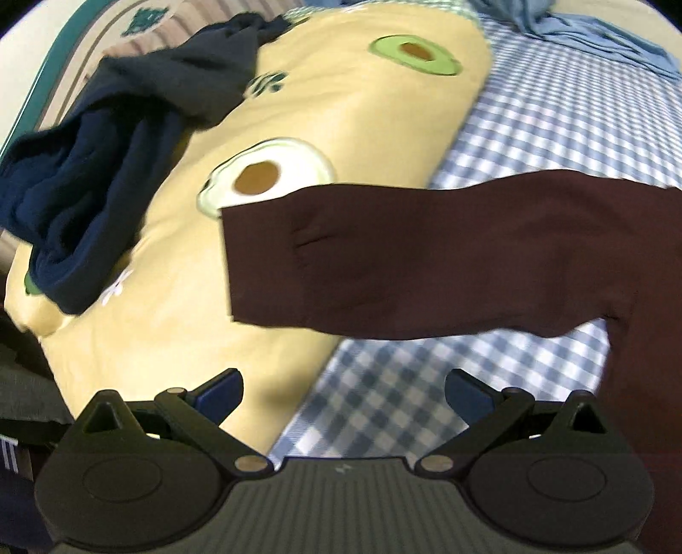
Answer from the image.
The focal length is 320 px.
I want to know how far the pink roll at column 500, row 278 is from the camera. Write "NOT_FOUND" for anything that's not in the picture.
NOT_FOUND
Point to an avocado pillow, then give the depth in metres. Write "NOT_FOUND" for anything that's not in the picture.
column 341, row 106, 0.295 m
